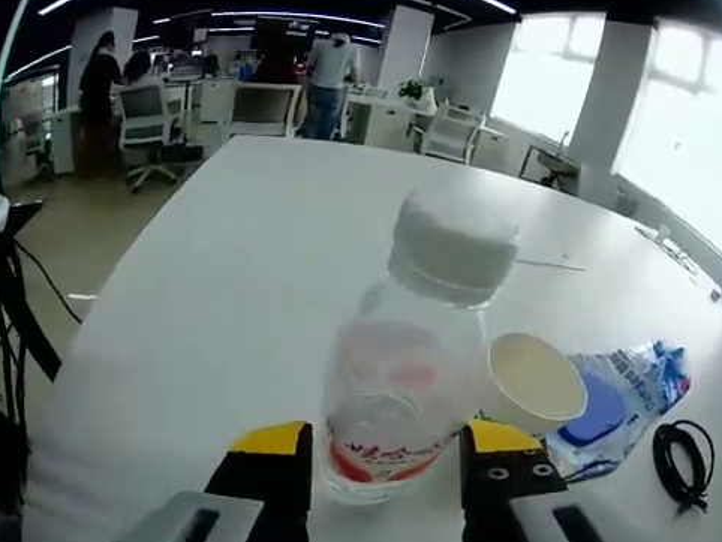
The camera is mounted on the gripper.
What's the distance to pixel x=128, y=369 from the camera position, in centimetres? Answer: 19.3 centimetres.
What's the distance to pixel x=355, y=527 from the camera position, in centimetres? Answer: 13.9 centimetres.
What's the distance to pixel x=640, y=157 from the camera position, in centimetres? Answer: 184.6 centimetres.
